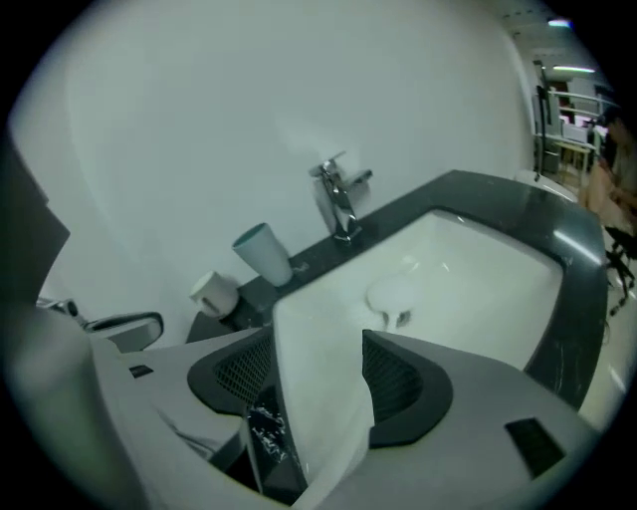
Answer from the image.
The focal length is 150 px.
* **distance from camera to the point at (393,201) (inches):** 16.7
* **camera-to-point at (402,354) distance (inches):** 2.5
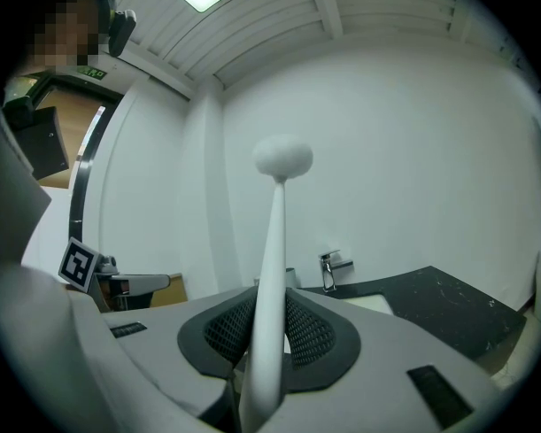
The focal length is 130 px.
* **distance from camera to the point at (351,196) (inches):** 24.6
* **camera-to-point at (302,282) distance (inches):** 27.2
